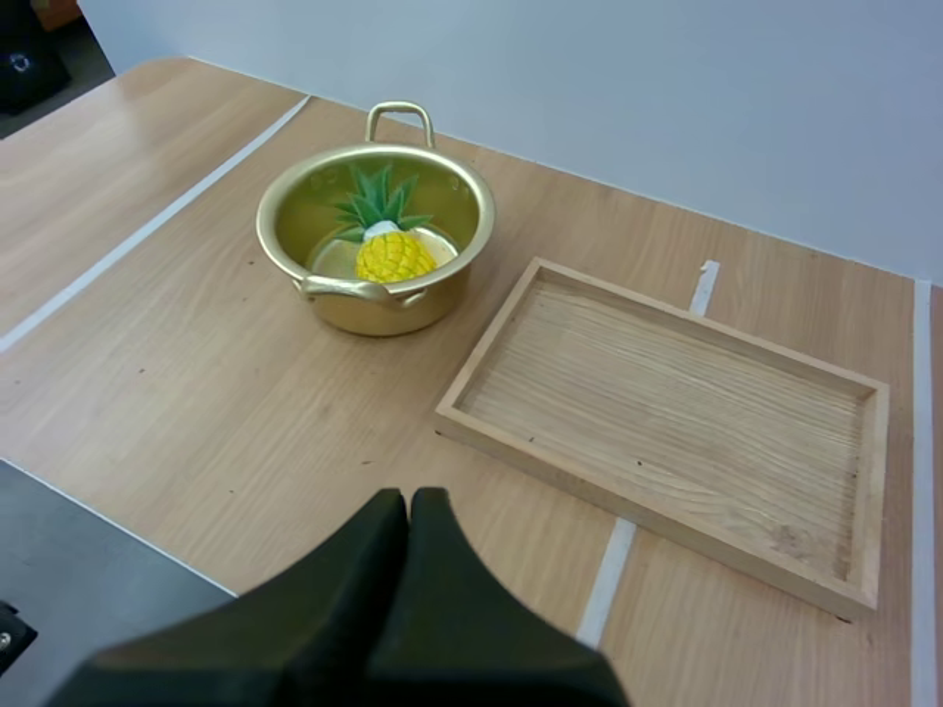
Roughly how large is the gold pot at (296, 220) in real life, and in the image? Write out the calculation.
Physical span ≈ 16.1 cm
Endpoints: (320, 153), (452, 308)
Span in the image = √((452 - 320)² + (308 - 153)²) = 204 px
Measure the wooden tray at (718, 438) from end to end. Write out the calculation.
Physical span ≈ 26.2 cm
Endpoints: (487, 330), (882, 509)
Span in the image = √((882 - 487)² + (509 - 330)²) = 434 px
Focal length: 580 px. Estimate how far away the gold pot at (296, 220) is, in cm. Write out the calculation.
Depth = focal length · physical span / span in the image = 580 · 16.1 / 204 = 45.8 cm
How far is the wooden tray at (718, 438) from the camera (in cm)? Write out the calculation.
Depth = focal length · physical span / span in the image = 580 · 26.2 / 434 = 35.0 cm
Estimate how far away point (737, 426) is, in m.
0.38
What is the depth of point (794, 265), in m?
0.48
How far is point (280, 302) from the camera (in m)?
0.44
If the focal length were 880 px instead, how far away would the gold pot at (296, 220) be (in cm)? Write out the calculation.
Depth = focal length · physical span / span in the image = 880 · 16.1 / 204 = 69.5 cm
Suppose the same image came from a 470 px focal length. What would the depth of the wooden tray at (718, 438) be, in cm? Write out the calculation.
Depth = focal length · physical span / span in the image = 470 · 26.2 / 434 = 28.4 cm
